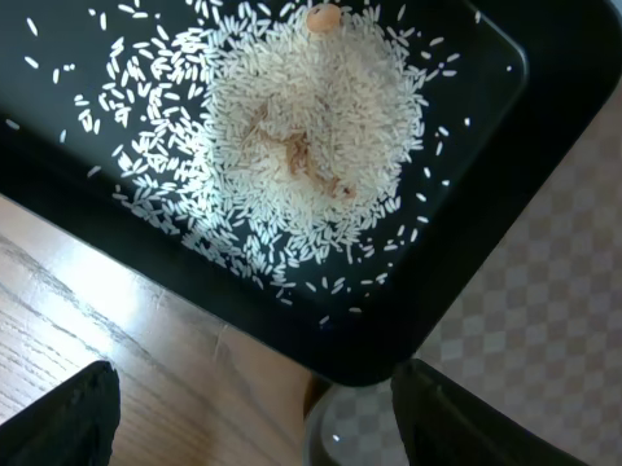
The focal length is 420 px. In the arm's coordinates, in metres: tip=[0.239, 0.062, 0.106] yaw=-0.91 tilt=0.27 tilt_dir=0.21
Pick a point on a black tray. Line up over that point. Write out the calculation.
Black tray: at (559, 40)
Spot straight below the gripper: (223, 253)
Offset right in the image: about 0.145 m
Offset up in the image: about 0.099 m
Image right, in the arm's axes = (cos(yaw), sin(yaw)) = (cos(-0.91), sin(-0.91)) = (0.614, -0.790)
Image up, in the arm's axes = (-sin(yaw), cos(yaw)) = (0.790, 0.614)
Move = offset right * image right + offset up * image up = 0.145 * (0.614, -0.790) + 0.099 * (0.790, 0.614) = (0.167, -0.054) m
New position = tip + move = (0.239, 0.062) + (0.167, -0.054) = (0.406, 0.008) m
Distance to move = sqrt(0.167^2 + (-0.054)^2) = 0.176 m
Already lined up (within 0.02 m)? 0.176 >= 0.02, so no
